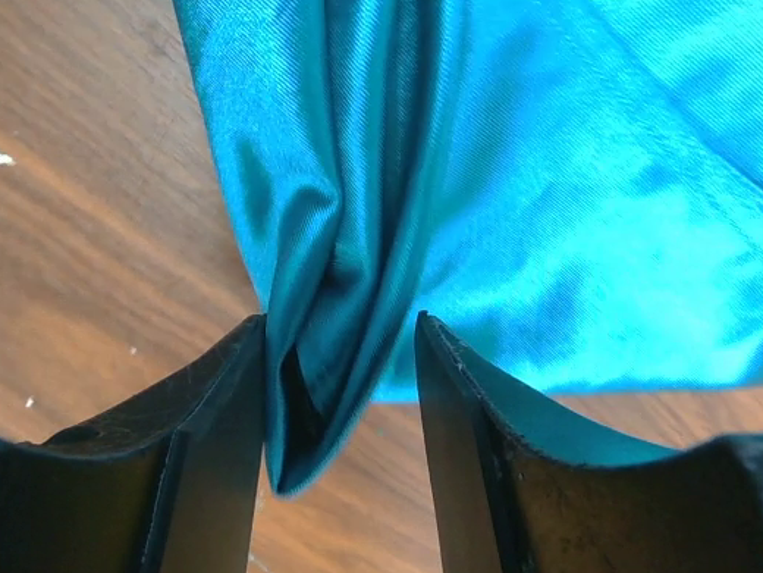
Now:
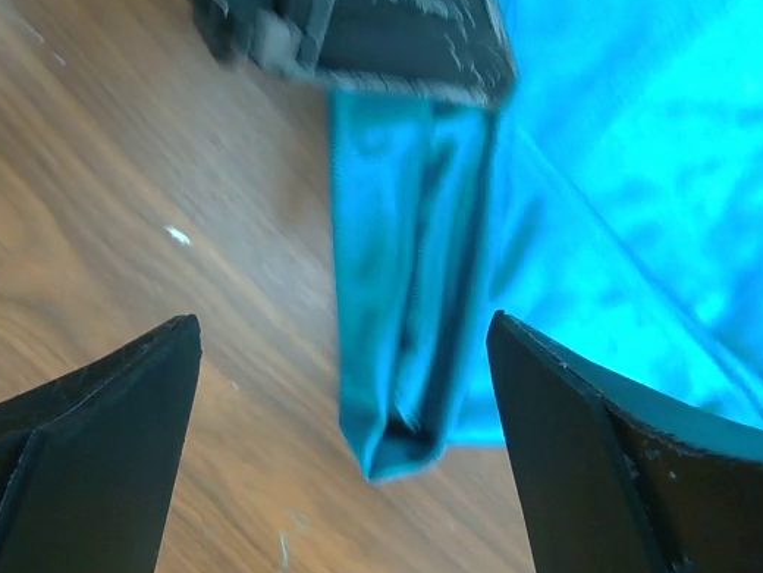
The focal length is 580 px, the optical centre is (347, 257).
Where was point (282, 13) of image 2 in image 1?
out of view
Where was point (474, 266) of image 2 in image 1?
[430, 153]
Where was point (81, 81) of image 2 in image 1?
out of view
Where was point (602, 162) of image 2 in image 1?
out of view
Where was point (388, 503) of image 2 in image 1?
[361, 470]
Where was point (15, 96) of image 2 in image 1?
out of view
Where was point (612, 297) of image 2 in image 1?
[651, 177]
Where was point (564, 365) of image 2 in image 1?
on the gripper
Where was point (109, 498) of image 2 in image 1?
on the gripper
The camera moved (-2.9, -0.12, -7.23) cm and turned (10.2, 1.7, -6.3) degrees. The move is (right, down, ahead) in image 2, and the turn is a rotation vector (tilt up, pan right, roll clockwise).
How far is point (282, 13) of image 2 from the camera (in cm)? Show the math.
Same point in image 1: out of view, so can't triangulate
Estimated depth ≈ 11.9 cm
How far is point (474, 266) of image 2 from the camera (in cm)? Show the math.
Same point in image 1: (430, 153)
Lens distortion: small
Without the rotation = (430, 153) rotated by (-10.2, -1.7, 6.3) degrees = (417, 266)
Disparity in x = 417 − 474 = -57 px
Pixels from centre = 417 − 347 = 70 px
Depth = (focal length × move right − pixels from centre × move ahead) ÷ disparity = (580 × (-2.9) − 70 × (-7.23)) ÷ (-57) = (-1682 − (-506.1)) ÷ (-57) = -1175.9 ÷ (-57) = 20.6 cm
